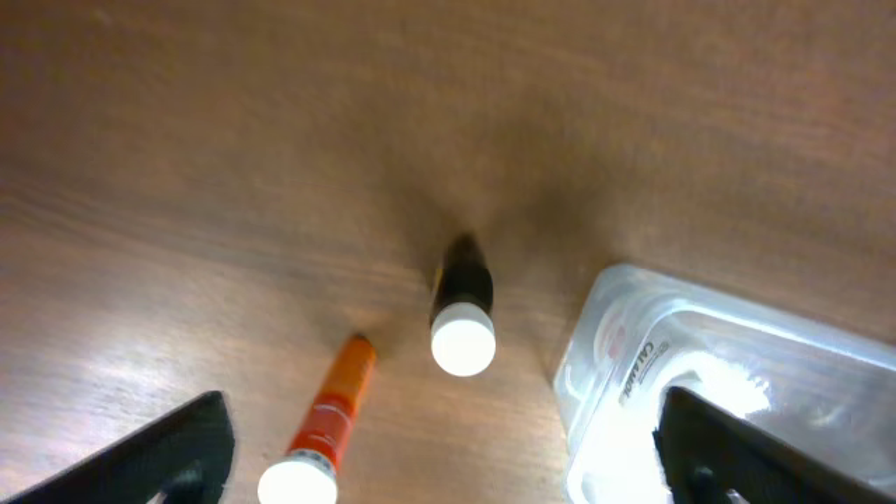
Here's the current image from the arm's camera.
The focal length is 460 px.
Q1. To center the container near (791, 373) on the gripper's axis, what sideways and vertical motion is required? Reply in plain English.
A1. To center the container near (791, 373) on the tool axis, the gripper moves 25.2 centimetres right and 15.3 centimetres down.

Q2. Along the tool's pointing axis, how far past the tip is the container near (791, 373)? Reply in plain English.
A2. Along the gripper's pointing direction, the container near (791, 373) lies ahead of the fingertips by 18.8 centimetres.

